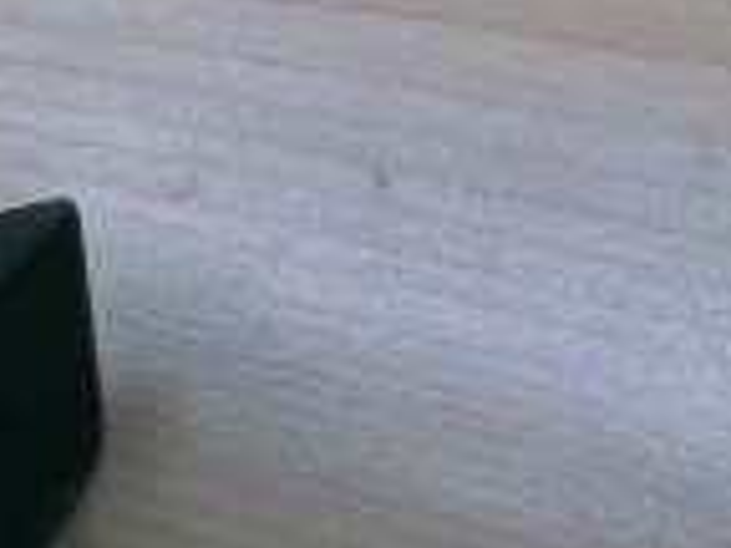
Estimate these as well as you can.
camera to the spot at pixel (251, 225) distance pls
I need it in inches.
4.4 in
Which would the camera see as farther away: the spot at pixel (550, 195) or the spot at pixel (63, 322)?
the spot at pixel (550, 195)
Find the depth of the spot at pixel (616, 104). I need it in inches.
4.5 in
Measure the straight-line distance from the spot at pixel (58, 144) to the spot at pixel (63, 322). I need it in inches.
1.4 in
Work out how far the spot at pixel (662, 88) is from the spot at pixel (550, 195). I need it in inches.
0.7 in
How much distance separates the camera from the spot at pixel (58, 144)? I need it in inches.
4.6 in
